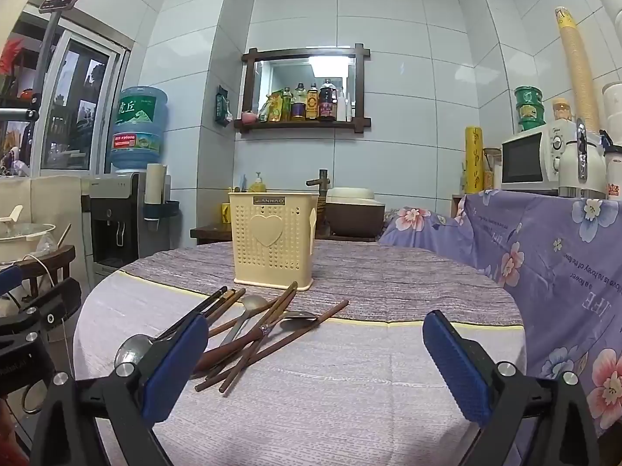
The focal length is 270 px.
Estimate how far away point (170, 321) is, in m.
0.285
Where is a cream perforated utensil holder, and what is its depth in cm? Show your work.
Pixel: (271, 224)
Edge pixels: (232, 240), (313, 242)
Size in pixels = √((313 − 232)² + (242 − 240)²) = 81 px
Actual size ≈ 13.5 cm
Distance from the camera = focal length × actual size ÷ size in pixels = 270 × 13.5 ÷ 81 = 45.0 cm
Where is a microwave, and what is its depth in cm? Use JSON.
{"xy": [530, 153], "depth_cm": 73.6}
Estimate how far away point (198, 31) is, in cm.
101.1
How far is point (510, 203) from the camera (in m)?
0.779
